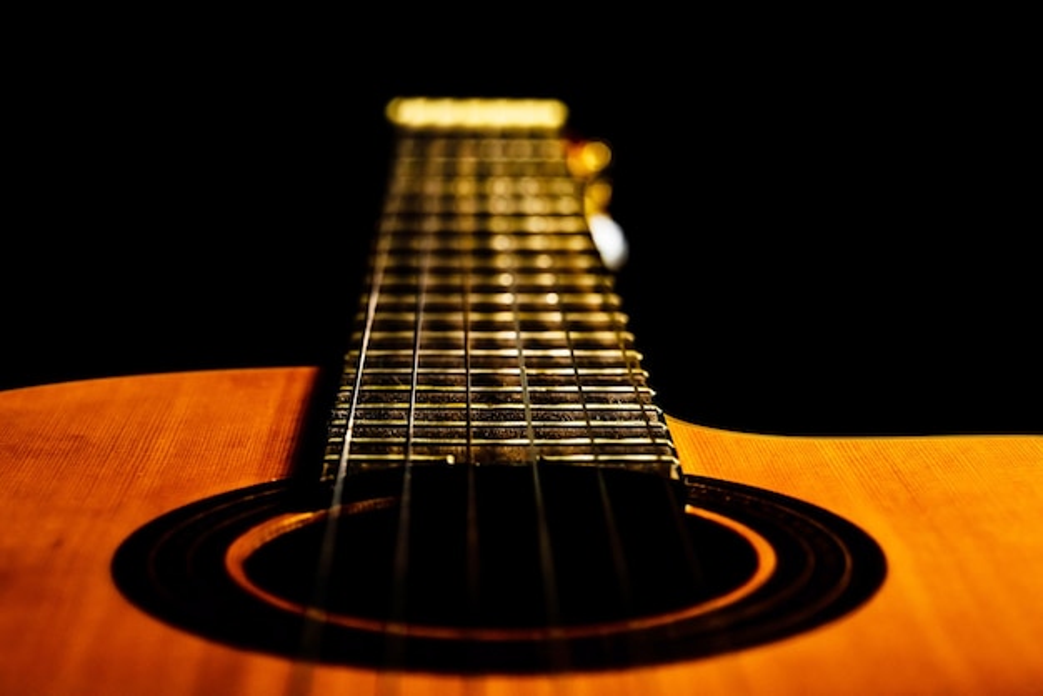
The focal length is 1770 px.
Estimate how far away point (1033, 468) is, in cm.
38.3
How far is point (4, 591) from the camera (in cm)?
31.6
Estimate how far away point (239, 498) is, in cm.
36.3
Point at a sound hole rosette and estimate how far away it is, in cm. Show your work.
Pixel: (294, 626)
Opposite edges: (120, 586), (873, 586)
Size in the image = 873 - 120 = 753 px
Real size ≈ 13.6 cm
Depth = focal length · real size / size in the image = 1770 · 13.6 / 753 = 32.0 cm
